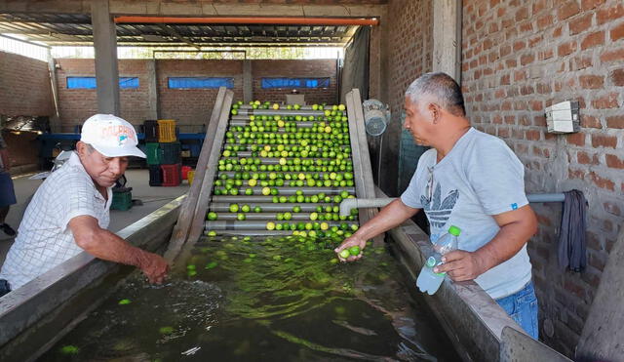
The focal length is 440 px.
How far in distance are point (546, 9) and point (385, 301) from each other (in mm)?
2284

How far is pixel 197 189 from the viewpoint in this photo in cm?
504

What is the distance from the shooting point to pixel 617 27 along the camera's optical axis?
2328mm

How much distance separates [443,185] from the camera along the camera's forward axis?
2227 millimetres

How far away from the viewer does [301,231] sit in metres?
4.68

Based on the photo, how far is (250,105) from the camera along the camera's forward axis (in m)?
6.74

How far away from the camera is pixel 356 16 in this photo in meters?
10.7

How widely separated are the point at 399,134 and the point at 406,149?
155 cm

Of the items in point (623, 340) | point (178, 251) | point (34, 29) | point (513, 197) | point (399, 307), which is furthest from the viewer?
point (34, 29)

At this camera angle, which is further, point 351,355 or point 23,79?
point 23,79

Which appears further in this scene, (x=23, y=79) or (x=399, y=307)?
(x=23, y=79)

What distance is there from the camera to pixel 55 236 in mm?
2543

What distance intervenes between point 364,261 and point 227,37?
1415 centimetres

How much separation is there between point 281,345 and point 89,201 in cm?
131

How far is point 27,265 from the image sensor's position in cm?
252

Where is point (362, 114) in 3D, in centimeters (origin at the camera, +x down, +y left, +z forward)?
(-91, -69, 611)

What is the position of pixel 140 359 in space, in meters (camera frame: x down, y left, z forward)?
(0.88, 0.85, 2.20)

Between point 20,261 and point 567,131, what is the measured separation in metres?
3.32

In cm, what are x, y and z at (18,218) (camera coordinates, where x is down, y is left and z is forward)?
(66, 522, 788)

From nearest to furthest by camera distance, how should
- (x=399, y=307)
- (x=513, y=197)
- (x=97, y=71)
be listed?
(x=513, y=197)
(x=399, y=307)
(x=97, y=71)

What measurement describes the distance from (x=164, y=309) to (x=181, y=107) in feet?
54.9

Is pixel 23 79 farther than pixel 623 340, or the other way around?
pixel 23 79

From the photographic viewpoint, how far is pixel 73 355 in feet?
7.22
